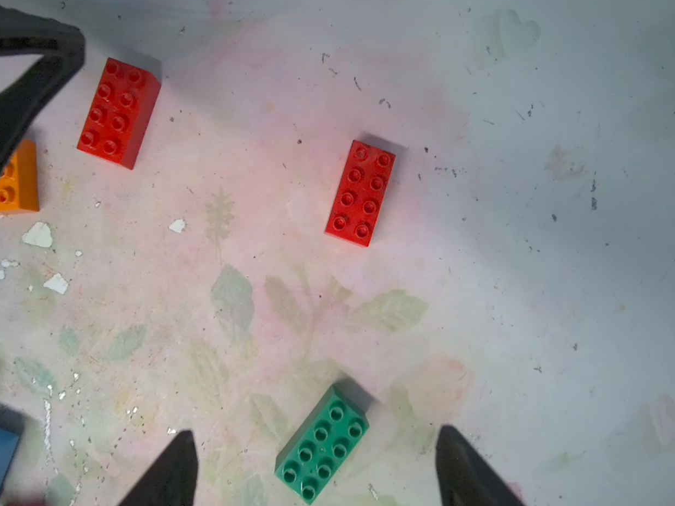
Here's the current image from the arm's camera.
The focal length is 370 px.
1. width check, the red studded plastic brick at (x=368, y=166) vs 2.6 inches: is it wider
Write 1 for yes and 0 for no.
0
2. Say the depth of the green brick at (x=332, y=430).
9.8 inches.
